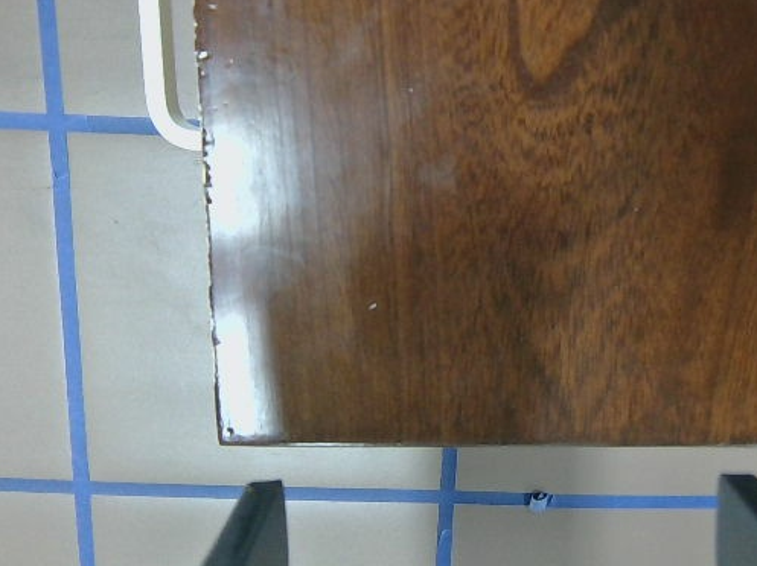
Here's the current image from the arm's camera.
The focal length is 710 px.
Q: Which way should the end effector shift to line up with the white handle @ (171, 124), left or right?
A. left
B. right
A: A.
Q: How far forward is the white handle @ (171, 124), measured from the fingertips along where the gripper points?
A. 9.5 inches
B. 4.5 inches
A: B.
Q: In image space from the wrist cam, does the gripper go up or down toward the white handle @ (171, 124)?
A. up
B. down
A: A.
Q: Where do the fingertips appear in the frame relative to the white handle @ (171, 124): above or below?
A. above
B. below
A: B.
